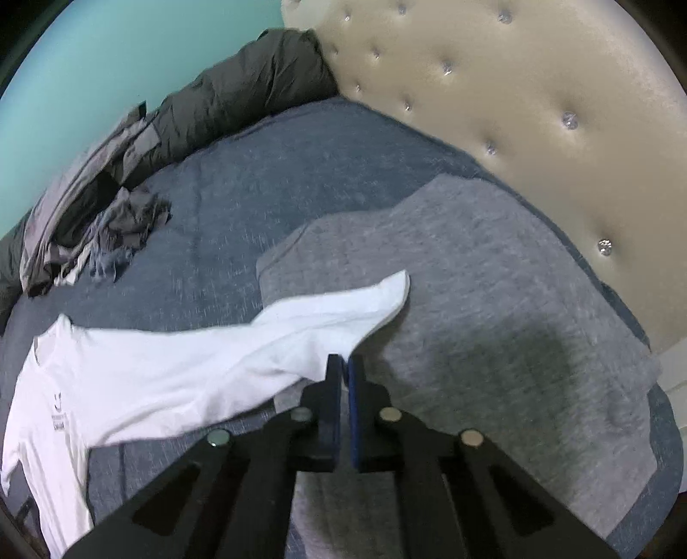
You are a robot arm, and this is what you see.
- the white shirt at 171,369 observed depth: 9 in
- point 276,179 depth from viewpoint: 16 in
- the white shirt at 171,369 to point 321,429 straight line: 9 in
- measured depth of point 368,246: 8 in
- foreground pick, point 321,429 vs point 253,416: Point 321,429
